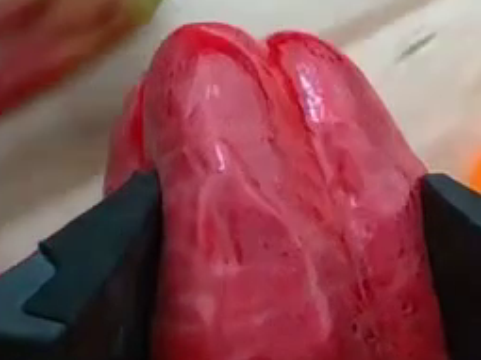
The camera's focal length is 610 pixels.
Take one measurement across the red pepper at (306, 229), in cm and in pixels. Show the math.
Real span ≈ 4.1 cm
Edges: (163, 254), (418, 211)
Span in the image = √((418 - 163)² + (254 - 211)²) = 259 px
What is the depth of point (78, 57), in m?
0.186
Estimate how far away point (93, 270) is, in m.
0.069
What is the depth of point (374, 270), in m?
0.091
